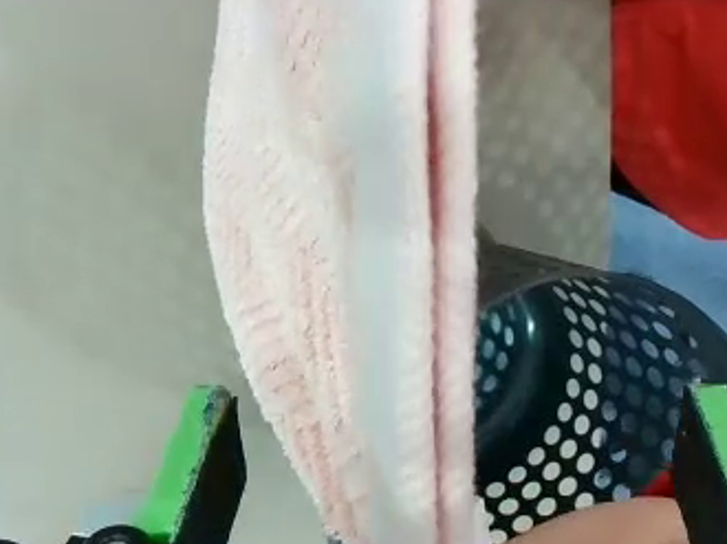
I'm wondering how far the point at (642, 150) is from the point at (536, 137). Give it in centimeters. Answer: 9.8 centimeters.
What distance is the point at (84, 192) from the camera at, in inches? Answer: 19.1 inches.
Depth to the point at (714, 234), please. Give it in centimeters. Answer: 61.3 centimeters.
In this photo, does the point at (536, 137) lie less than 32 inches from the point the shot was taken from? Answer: Yes.
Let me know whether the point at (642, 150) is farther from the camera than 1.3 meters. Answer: No.
